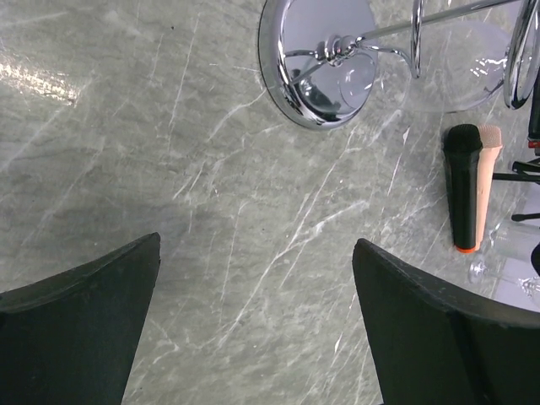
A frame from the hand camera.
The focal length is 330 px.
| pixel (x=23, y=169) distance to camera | 20.7 cm |
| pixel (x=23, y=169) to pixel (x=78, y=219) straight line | 4.7 cm |
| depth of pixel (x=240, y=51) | 28.0 cm |
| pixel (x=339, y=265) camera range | 42.1 cm |
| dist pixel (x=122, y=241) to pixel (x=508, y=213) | 84.6 cm |
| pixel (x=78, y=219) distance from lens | 23.2 cm |
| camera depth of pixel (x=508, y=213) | 76.5 cm |
